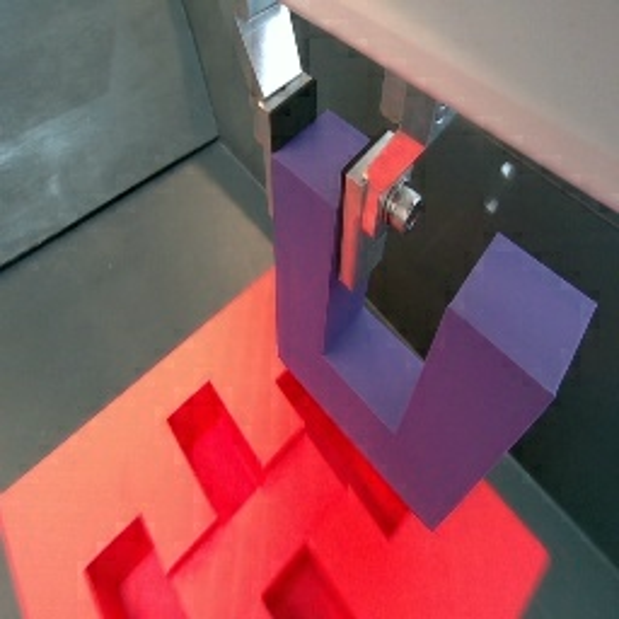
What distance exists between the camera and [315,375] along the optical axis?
191 millimetres

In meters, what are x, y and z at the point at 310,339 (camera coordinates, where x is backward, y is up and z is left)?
(-0.177, -0.011, -0.004)

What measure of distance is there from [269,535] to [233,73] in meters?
0.357

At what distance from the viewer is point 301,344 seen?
18.6 centimetres

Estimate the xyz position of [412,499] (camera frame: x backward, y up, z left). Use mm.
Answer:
(-177, -67, -52)

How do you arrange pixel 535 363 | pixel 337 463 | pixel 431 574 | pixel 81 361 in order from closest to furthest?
pixel 535 363
pixel 431 574
pixel 337 463
pixel 81 361

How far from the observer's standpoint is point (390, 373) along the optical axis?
174 millimetres

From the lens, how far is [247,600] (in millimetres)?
208

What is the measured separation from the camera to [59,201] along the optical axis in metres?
0.396

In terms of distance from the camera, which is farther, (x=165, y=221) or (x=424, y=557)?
(x=165, y=221)

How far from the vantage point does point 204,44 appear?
0.449 meters

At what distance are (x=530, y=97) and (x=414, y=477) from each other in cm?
13.3

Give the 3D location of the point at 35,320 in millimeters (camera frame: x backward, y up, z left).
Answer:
(-349, -8, 250)

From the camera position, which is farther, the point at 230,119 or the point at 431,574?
the point at 230,119

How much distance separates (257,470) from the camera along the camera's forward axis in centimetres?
25.1

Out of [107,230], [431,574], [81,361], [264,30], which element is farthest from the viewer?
[107,230]

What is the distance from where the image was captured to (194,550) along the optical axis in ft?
0.712

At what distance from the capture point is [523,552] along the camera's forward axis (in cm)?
21.0

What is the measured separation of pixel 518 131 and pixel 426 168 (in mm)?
234

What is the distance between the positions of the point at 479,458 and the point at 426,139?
0.264 feet

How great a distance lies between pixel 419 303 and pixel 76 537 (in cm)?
27.2

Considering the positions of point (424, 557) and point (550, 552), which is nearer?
point (424, 557)

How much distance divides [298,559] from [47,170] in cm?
38.3
